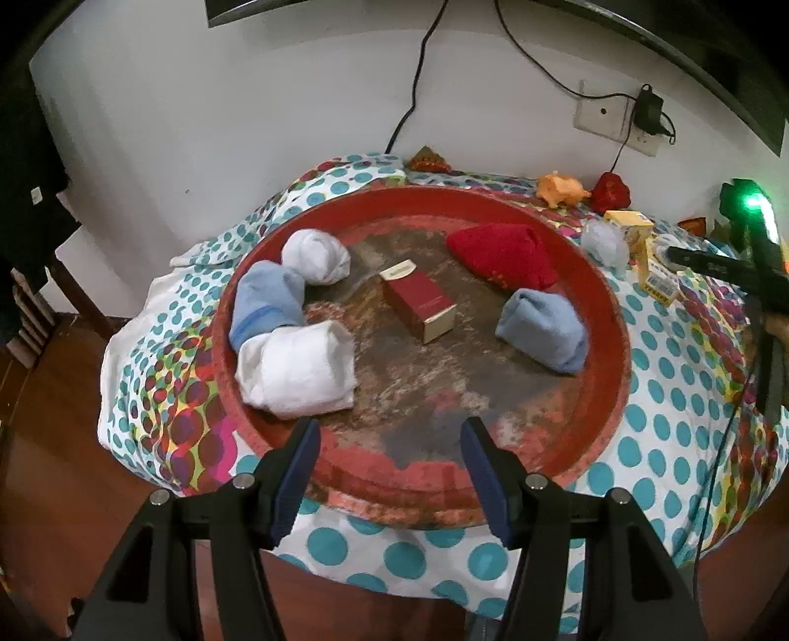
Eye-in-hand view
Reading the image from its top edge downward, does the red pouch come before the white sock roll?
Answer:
yes
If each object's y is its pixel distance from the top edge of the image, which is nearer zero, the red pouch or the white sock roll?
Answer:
the red pouch
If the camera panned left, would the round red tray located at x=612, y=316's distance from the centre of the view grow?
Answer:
yes
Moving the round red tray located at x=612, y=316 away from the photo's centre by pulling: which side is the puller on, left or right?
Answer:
right
